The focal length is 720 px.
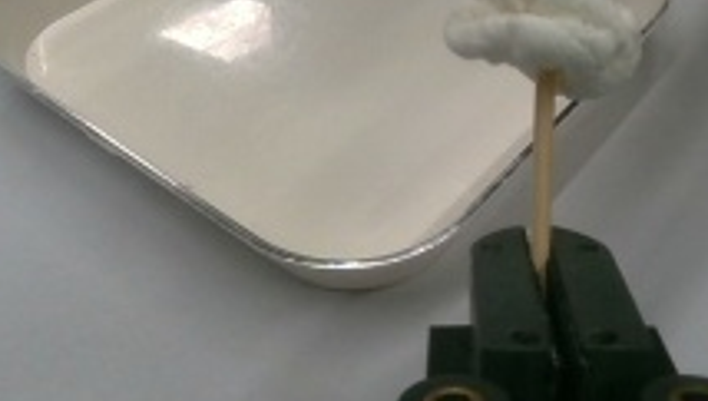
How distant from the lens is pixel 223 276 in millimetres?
164

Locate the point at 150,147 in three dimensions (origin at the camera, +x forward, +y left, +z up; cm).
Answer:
(19.0, 5.0, 1.3)

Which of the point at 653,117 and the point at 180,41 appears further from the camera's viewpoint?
the point at 180,41

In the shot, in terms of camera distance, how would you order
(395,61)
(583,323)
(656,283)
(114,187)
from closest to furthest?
1. (583,323)
2. (656,283)
3. (114,187)
4. (395,61)

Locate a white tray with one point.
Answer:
(90, 124)

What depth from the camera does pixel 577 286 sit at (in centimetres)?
8.5

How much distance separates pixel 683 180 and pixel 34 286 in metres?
0.154

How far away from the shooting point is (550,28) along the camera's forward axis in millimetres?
96

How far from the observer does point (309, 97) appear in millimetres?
199

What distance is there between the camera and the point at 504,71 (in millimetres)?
202

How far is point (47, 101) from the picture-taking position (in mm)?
179

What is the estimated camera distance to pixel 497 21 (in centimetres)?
10.2

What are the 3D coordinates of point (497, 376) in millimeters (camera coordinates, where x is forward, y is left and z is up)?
(75, -16, -19)

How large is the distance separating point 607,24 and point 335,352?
8.5 cm

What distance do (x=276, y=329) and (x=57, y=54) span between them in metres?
0.112

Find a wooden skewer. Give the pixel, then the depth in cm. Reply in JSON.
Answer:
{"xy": [547, 81], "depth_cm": 10.2}

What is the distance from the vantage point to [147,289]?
163 mm

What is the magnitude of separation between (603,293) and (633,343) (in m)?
0.012

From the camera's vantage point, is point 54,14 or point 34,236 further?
point 54,14
